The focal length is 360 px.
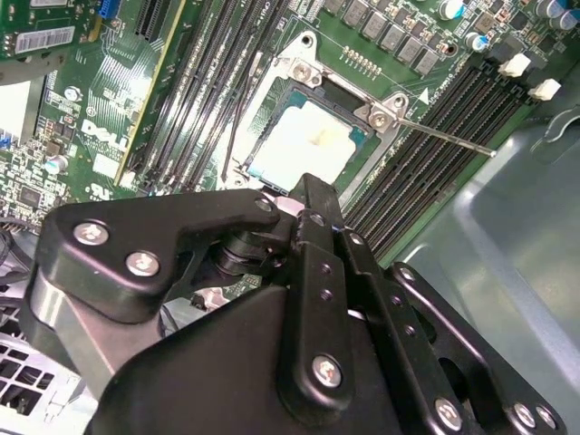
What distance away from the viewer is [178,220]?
86mm

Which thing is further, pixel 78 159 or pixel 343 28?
pixel 78 159

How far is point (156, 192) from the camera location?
20.1 cm

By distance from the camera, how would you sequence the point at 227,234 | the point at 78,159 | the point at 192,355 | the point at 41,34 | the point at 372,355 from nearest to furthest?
the point at 192,355 < the point at 372,355 < the point at 227,234 < the point at 41,34 < the point at 78,159

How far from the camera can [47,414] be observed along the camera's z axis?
0.221 metres

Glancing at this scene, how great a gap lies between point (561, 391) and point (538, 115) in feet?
0.442

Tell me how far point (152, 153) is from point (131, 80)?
39mm

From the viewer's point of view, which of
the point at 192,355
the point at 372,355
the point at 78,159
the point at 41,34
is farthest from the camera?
the point at 78,159

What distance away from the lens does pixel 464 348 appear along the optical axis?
9.8 cm

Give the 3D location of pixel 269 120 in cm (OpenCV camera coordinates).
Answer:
(-1.0, -5.1, 19.2)

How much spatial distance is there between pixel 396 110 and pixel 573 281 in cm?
10.9

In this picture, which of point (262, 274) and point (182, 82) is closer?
point (262, 274)

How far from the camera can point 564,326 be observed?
13.1cm

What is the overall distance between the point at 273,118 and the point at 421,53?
79mm

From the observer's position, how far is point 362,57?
0.176 m

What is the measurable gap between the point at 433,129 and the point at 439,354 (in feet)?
0.388

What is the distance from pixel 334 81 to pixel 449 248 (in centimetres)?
11.1

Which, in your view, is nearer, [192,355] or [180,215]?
[192,355]

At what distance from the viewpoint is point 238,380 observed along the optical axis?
0.061 meters

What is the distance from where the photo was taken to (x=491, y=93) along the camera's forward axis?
0.180 m

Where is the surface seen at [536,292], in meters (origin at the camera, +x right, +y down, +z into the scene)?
(0.102, 0.032, 0.146)

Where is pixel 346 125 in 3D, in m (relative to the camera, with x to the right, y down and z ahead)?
(0.030, -0.047, 0.187)

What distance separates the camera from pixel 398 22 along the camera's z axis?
167 millimetres
